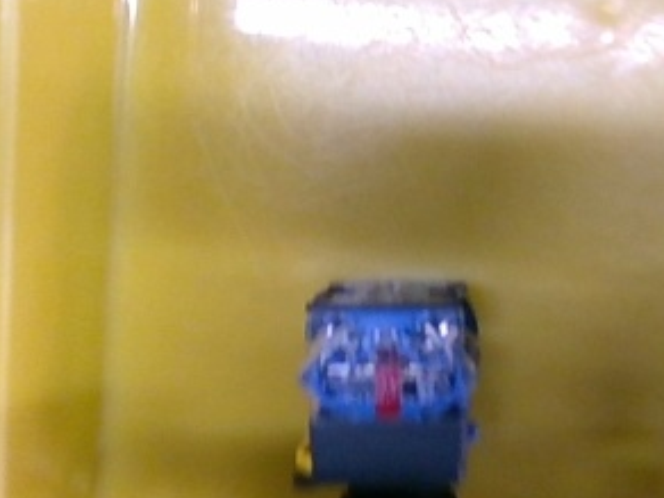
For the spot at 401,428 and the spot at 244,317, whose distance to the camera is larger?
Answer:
the spot at 244,317
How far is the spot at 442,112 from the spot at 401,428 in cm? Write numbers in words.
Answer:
seven centimetres
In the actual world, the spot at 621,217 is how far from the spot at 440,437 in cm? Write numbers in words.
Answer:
six centimetres
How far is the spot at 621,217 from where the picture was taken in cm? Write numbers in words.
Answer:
nineteen centimetres
